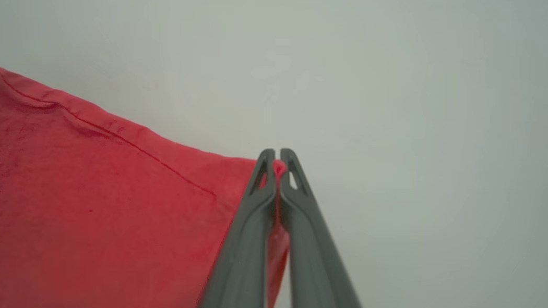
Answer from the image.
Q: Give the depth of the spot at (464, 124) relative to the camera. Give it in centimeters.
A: 21.1 cm
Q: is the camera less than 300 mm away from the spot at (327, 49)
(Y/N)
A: Y
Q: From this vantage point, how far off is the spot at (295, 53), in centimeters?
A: 22.6 cm
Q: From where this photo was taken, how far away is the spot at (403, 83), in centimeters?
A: 21.7 cm
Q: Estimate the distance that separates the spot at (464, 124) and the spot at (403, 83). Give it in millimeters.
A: 62 mm
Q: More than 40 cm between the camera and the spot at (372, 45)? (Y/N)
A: N
